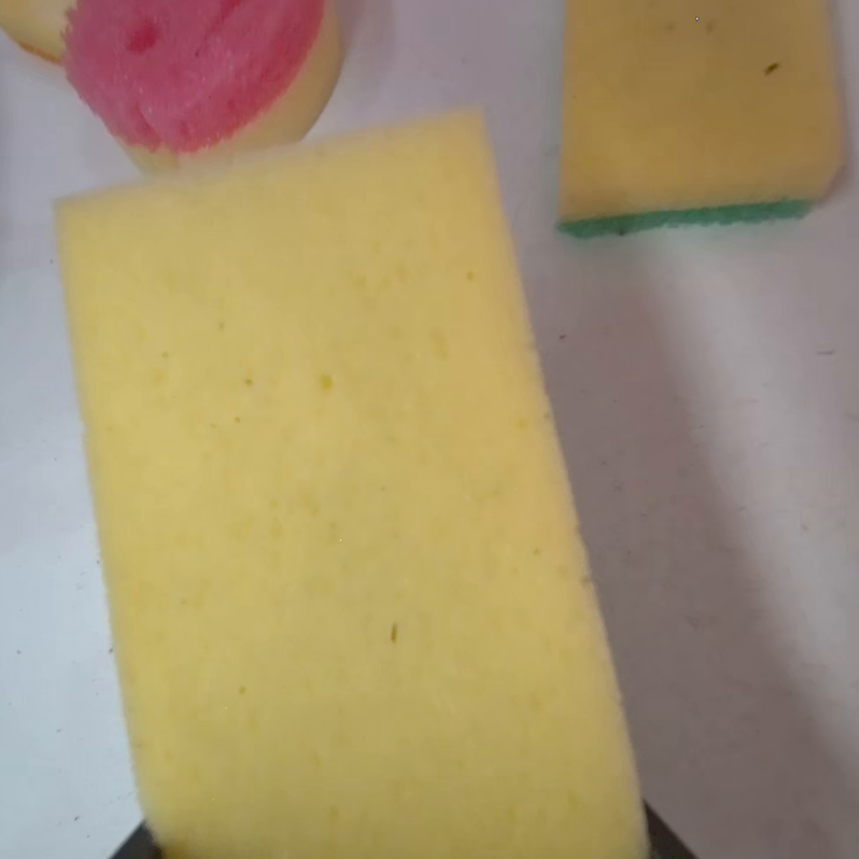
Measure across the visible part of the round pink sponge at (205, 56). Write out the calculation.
Physical span: about 9.2 cm
Opposite edges: (64, 56), (307, 56)
Apparent span = 307 - 64 = 243 px
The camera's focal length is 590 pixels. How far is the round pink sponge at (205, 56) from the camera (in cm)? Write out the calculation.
Distance = focal length * physical span / apparent span = 590 * 9.2 / 243 = 22.3 cm
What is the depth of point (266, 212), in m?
0.097
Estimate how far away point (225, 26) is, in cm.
20.3
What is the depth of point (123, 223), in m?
0.097
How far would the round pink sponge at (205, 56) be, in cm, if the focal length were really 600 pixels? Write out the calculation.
Distance = focal length * physical span / apparent span = 600 * 9.2 / 243 = 22.7 cm
